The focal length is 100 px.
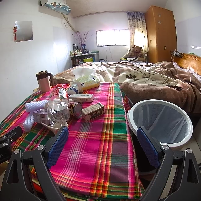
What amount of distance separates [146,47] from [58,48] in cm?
225.7

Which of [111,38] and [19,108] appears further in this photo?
[111,38]

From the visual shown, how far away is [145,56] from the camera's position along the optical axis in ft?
7.438

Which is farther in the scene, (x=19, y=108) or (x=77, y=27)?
(x=77, y=27)

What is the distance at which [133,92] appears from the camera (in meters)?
0.626

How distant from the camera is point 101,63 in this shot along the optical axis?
4.980 ft

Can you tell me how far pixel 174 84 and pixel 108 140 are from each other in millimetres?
846

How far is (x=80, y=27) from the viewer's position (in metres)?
2.250

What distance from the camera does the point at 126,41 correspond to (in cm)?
229.5

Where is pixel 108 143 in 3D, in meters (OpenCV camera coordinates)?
(0.019, 0.103, 0.208)

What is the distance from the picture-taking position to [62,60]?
203.0cm

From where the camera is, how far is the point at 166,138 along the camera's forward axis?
31.8cm

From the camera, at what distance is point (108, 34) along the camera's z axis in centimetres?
227.5

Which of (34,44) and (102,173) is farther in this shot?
(34,44)

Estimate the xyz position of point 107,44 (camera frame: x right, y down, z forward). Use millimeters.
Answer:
(187, -1650, 2445)

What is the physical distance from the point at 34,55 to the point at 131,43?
232.2 cm

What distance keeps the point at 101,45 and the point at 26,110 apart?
9.135 feet
